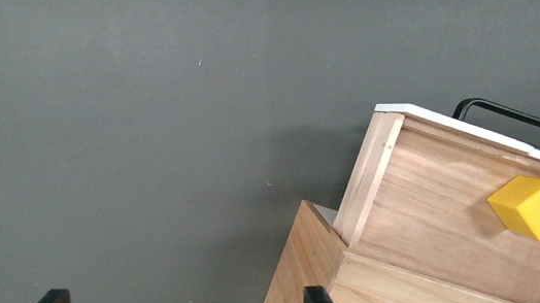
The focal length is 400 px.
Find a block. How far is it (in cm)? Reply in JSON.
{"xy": [514, 202], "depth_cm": 44.9}
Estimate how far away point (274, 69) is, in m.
0.574
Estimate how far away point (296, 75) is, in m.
0.575
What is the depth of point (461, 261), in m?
0.491
